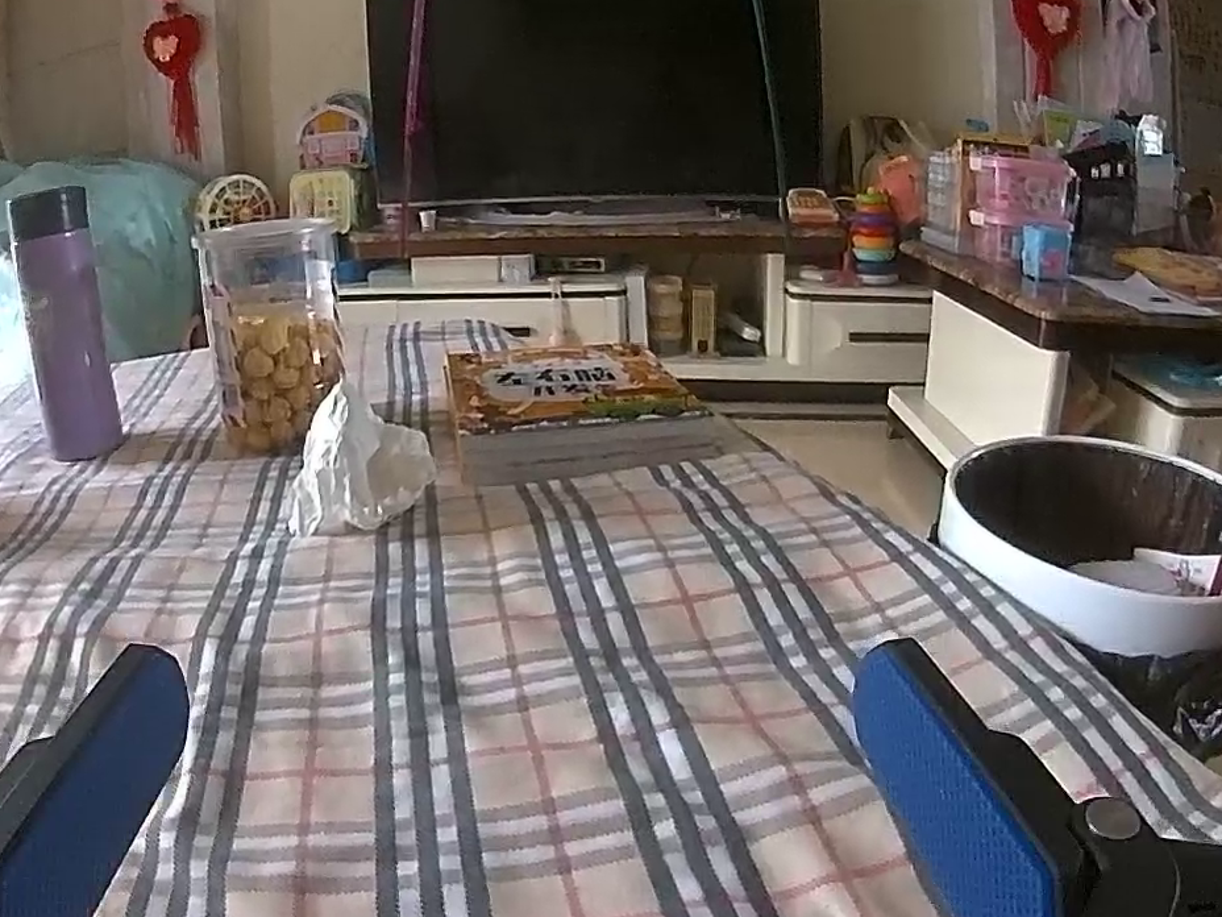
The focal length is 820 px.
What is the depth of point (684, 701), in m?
0.28
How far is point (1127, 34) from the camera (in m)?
1.67
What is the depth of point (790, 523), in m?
0.39
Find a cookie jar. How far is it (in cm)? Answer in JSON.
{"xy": [269, 339], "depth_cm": 52.3}
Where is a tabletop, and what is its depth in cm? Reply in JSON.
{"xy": [510, 833], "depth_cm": 22.8}
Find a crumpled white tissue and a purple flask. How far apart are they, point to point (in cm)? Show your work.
Crumpled white tissue: at (361, 464), depth ≈ 41.1 cm
Purple flask: at (62, 326), depth ≈ 51.4 cm
Gap in the image plane ≈ 26.2 cm
Depth gap = 51.4 − 41.1 = 10.3 cm
Distance = √(gap in the image plane² + depth gap²) = √(26.2² + 10.3²) = 28.2 cm
